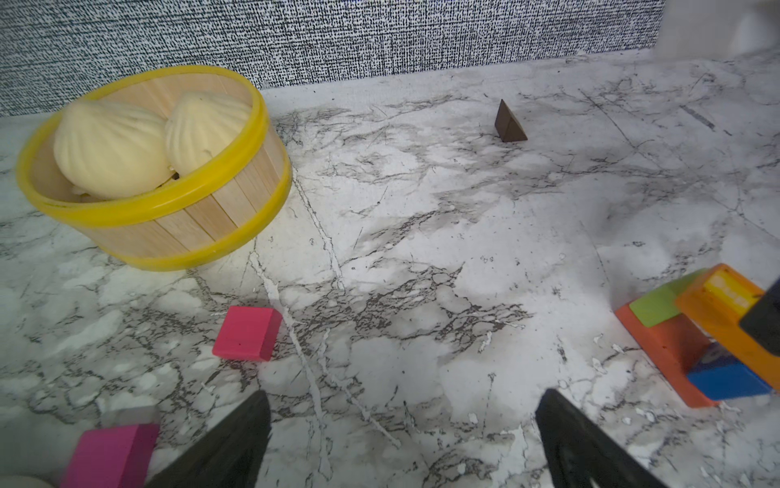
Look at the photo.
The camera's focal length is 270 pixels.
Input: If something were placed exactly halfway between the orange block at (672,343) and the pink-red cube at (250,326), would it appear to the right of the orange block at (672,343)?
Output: no
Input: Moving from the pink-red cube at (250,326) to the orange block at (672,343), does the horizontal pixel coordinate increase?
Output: yes
